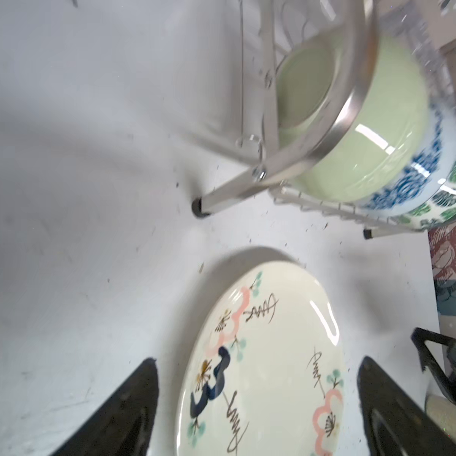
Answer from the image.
If air were blown at the blue-patterned bowl at (418,181) from the outside inward toward the photo's middle, which way would the blue-patterned bowl at (418,181) be pushed, left or right?
(a) right (b) left
=> (b) left
Should the camera pan right to bring the pale green bowl at (376,149) to the centre of the shot?
(a) no (b) yes
=> (b) yes
If the frame stays fixed, which way must the picture move to put the pale green bowl at (376,149) in the centre, right or left?
(a) left (b) right
=> (a) left
